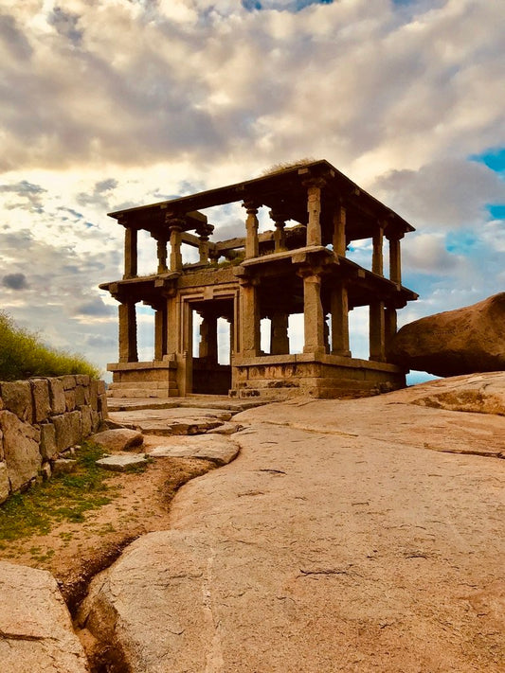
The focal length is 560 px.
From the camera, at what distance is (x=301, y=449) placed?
668 cm

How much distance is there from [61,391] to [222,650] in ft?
13.8

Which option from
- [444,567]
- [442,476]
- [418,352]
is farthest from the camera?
[418,352]

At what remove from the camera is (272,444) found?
278 inches

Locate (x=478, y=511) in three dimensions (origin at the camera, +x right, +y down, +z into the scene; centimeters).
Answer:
(170, 131, 417)

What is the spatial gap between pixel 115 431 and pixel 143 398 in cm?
819

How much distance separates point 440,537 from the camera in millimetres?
3744

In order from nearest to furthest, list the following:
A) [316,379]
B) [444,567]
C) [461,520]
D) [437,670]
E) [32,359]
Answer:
[437,670] < [444,567] < [461,520] < [32,359] < [316,379]

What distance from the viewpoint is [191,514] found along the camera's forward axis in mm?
4535

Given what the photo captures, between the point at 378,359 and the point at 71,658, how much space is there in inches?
587

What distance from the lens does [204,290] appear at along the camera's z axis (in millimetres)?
16219

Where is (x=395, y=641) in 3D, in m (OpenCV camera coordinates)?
(0.71, 1.51, 2.76)

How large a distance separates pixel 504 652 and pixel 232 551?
65.1 inches

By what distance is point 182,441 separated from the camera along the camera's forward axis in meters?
7.52

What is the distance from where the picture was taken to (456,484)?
491 cm

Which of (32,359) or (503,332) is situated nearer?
(32,359)

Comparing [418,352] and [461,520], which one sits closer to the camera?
[461,520]

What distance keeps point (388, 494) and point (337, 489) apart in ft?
1.43

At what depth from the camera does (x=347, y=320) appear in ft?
50.1

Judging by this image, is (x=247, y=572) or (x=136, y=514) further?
(x=136, y=514)

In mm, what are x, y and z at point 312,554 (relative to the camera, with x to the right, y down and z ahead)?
(382, 1396, 3562)

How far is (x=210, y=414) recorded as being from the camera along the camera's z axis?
9.87 metres

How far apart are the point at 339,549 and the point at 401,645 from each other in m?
0.91
